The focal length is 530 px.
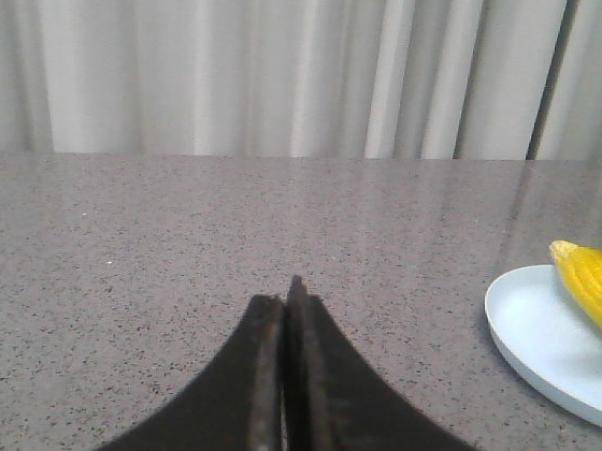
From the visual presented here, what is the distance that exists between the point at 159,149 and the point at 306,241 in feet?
0.993

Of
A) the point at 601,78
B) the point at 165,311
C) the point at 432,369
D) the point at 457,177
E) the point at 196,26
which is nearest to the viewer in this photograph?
the point at 432,369

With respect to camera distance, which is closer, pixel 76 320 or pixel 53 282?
pixel 76 320

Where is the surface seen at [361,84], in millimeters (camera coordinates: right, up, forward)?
(82, 192, 714)

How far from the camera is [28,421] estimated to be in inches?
11.85

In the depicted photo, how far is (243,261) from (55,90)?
0.369 meters

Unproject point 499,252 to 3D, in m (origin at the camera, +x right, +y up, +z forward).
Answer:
(0.194, -0.027, 0.523)

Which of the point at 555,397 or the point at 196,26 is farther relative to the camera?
the point at 196,26

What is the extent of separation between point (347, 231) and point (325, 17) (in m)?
0.286

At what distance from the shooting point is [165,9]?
24.87 inches

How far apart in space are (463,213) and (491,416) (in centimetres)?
30.9

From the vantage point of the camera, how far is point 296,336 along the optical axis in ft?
0.344

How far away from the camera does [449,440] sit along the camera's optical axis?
0.223ft

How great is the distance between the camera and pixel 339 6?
658mm

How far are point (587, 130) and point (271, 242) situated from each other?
569 mm

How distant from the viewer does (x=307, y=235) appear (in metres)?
0.526

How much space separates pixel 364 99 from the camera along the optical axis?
2.377ft

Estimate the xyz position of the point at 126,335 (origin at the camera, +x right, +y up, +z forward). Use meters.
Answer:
(-0.123, -0.078, 0.373)

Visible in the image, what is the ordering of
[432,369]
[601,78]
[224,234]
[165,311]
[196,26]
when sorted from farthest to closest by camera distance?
[601,78]
[196,26]
[224,234]
[165,311]
[432,369]

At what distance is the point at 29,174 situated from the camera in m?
0.613

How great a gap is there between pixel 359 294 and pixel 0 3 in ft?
1.760

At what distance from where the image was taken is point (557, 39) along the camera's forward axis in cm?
71.6

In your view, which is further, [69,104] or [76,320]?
[69,104]
